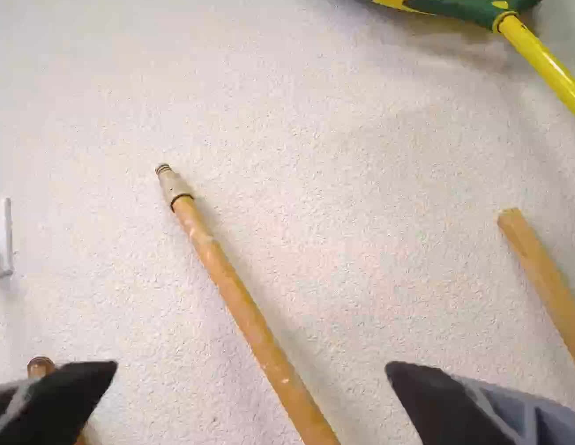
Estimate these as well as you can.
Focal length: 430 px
Ranking the spot at 311,375 and the pole at 297,402 by distance from the camera, which comes out farther?
A) the spot at 311,375 B) the pole at 297,402

A) the spot at 311,375

the spot at 492,335 vs the spot at 165,207, which is further away
A) the spot at 165,207 B) the spot at 492,335

A) the spot at 165,207

depth from camera for the spot at 328,243
A) 201 mm B) 465 mm C) 132 mm D) 306 mm

B) 465 mm

